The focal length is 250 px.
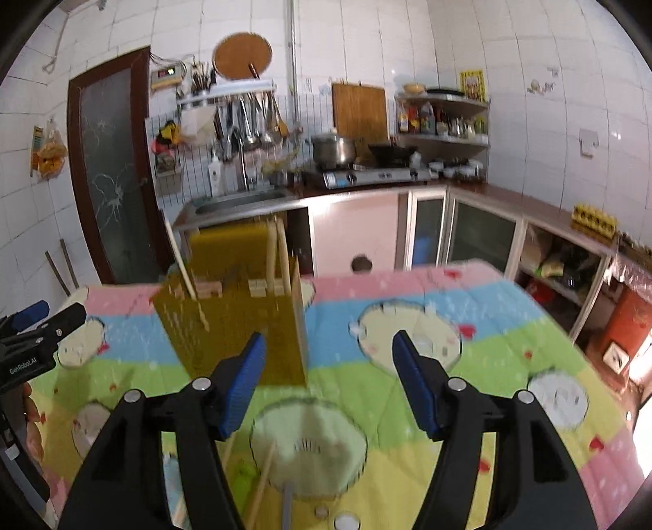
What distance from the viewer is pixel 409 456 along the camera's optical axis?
0.573 ft

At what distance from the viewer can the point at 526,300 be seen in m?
0.323

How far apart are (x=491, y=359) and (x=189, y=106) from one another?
160.8 centimetres

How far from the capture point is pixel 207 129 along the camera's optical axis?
113.5cm

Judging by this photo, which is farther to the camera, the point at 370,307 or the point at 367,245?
the point at 367,245

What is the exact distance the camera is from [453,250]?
1509mm

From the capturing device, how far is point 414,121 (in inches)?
63.83

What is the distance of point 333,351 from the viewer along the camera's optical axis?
308 millimetres

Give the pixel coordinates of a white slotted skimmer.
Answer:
(180,259)

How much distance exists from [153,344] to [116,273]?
158.1 centimetres

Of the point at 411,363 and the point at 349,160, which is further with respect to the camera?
the point at 349,160

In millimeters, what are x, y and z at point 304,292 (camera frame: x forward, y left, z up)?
(421, 37, -46)

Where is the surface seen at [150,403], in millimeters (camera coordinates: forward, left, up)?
(60, 60, -47)

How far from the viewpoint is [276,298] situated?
0.213 metres

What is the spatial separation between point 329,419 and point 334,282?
0.252 m

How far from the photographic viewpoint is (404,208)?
4.444ft

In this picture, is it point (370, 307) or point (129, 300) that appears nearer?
point (370, 307)

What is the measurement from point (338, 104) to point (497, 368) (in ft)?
5.647
